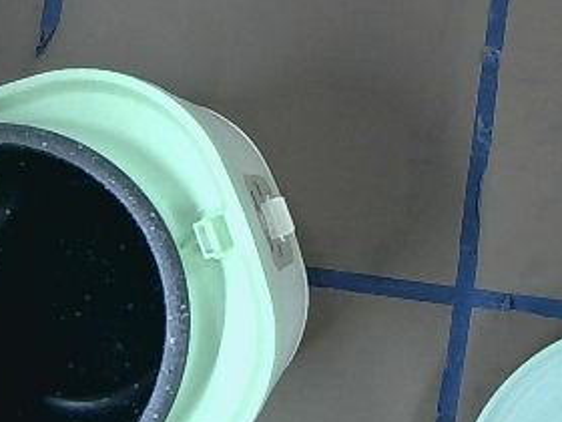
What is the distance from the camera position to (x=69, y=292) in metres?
0.473

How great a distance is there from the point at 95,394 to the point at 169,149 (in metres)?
0.151

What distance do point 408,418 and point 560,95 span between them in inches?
7.60

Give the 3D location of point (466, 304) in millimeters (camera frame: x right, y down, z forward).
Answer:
(100, 51, 502)

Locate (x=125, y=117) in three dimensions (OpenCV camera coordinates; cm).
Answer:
(-5.9, -3.6, 36.8)

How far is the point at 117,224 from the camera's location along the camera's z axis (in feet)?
1.546

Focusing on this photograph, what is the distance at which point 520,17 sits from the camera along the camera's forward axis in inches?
19.27

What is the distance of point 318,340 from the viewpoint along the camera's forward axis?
0.516m

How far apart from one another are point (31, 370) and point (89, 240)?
65mm

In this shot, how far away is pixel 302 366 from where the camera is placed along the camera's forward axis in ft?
1.698

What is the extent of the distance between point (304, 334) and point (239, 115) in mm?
124

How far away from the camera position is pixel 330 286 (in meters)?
0.513

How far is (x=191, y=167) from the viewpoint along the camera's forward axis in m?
0.366

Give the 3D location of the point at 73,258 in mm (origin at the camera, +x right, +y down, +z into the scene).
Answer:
(-98, 22, 474)

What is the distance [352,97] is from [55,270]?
17.3 cm

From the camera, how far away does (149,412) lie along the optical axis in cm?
35.5

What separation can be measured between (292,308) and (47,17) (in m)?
0.233

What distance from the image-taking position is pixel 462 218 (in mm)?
500
